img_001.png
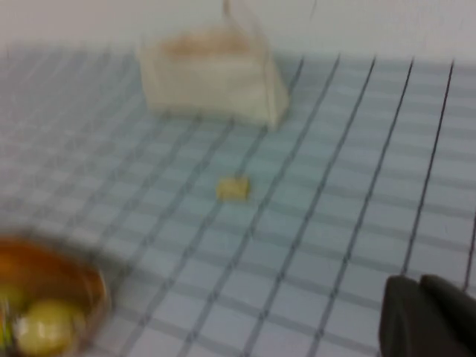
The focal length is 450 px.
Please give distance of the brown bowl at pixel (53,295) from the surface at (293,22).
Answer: 18.6 inches
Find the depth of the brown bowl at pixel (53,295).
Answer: 16.9 inches
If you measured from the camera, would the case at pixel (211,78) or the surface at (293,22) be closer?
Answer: The case at pixel (211,78)
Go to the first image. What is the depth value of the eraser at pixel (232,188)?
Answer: 19.7 inches
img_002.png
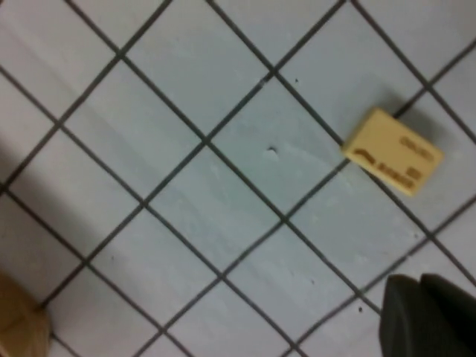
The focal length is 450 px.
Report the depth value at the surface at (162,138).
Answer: 8.7 inches
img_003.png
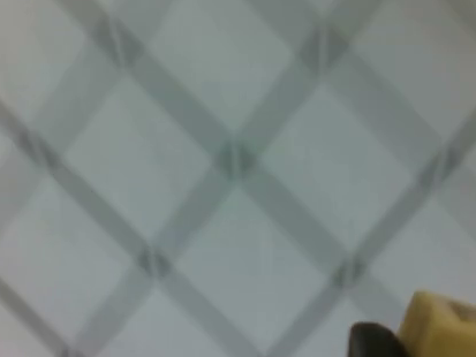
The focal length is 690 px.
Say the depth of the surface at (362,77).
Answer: 9.5 inches
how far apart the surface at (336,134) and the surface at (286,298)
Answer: 2.4 inches
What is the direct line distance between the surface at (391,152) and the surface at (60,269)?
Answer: 4.9 inches
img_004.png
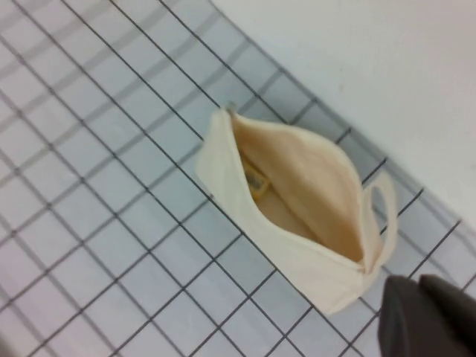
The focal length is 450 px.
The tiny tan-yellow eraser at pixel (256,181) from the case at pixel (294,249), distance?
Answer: 4.4 inches
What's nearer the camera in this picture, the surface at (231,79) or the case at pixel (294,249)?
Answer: The case at pixel (294,249)
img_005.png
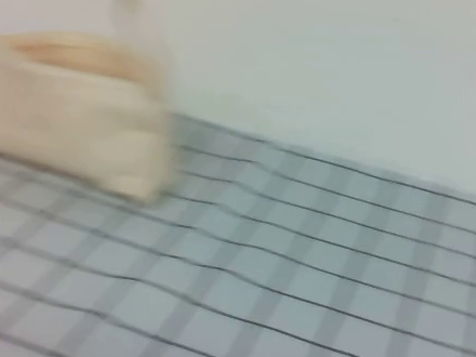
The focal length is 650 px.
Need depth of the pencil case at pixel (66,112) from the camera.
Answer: 20.4 inches
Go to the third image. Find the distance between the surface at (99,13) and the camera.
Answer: 9.5 inches
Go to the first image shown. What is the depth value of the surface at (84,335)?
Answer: 15.5 inches
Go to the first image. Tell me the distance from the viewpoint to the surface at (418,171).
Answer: 19.2 inches
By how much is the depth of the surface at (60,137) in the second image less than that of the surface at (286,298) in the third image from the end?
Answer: 1.4 inches
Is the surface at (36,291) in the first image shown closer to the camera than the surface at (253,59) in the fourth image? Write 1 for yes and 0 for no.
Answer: 1
